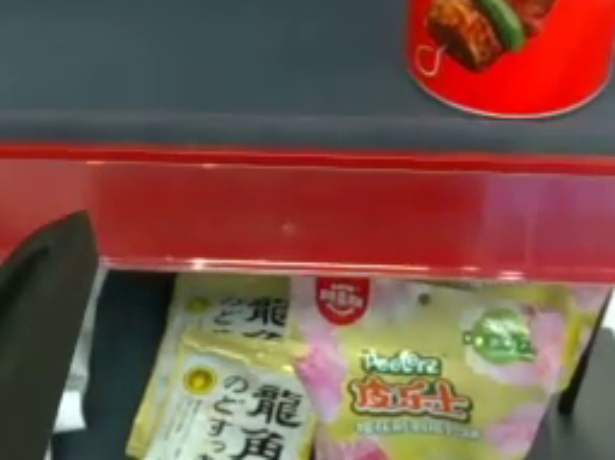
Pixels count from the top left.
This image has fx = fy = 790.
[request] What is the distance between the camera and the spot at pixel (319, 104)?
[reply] Looks like 24.1 cm.
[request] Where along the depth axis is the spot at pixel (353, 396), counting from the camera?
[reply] Looks like 50.6 cm.
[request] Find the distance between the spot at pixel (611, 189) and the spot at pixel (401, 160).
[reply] About 6.2 cm.
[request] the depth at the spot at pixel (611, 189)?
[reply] Around 22.9 cm.
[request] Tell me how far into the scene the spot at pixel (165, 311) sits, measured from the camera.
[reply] Its depth is about 70.9 cm.
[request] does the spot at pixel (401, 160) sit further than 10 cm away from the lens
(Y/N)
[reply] Y.
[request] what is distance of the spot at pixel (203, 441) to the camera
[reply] Maybe 59.3 cm.
